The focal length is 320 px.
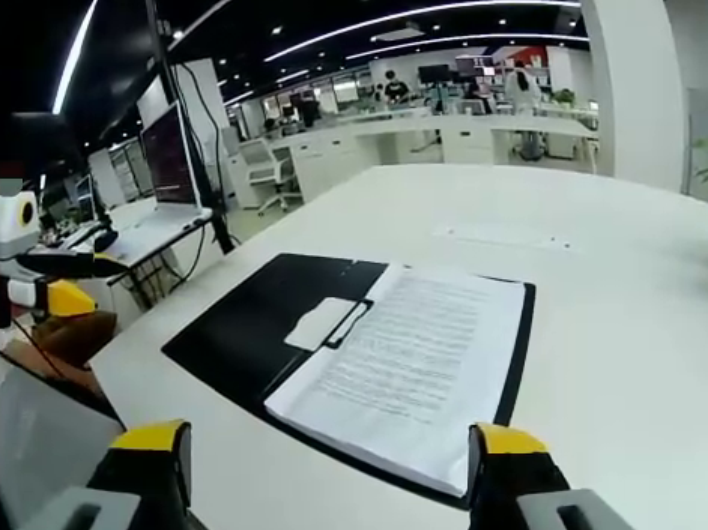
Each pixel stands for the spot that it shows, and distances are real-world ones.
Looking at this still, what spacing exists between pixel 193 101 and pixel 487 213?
4.668 meters

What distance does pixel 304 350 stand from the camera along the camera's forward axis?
38.2 cm

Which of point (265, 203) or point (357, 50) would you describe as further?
point (357, 50)

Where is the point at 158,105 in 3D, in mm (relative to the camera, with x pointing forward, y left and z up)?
(3496, 2691, 2367)

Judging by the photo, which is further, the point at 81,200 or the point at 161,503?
the point at 81,200

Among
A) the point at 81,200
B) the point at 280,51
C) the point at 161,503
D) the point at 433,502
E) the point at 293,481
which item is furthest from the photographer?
the point at 280,51

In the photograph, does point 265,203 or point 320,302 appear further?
point 265,203

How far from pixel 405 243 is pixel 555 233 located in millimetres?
300

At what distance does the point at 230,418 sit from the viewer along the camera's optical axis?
0.984 feet

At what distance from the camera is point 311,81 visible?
5.138 meters

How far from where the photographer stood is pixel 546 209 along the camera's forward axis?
2.032ft

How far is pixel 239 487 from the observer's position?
0.224 meters

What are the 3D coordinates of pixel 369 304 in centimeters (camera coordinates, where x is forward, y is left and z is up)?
(42.7, -2.1, -5.3)

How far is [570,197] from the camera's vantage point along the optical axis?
26.23 inches

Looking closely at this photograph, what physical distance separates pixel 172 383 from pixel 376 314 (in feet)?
0.973

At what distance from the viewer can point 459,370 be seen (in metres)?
0.297

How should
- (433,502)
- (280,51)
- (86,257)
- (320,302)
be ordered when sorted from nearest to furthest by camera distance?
(433,502), (86,257), (320,302), (280,51)

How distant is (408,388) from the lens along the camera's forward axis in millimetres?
289

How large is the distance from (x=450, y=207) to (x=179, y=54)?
5.004 m

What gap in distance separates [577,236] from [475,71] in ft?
16.063

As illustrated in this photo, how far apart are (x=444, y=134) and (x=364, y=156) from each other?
2.692 ft

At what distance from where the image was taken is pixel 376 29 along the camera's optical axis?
188.04 inches

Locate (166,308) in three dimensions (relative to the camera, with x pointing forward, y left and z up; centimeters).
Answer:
(55.3, 37.5, -8.2)
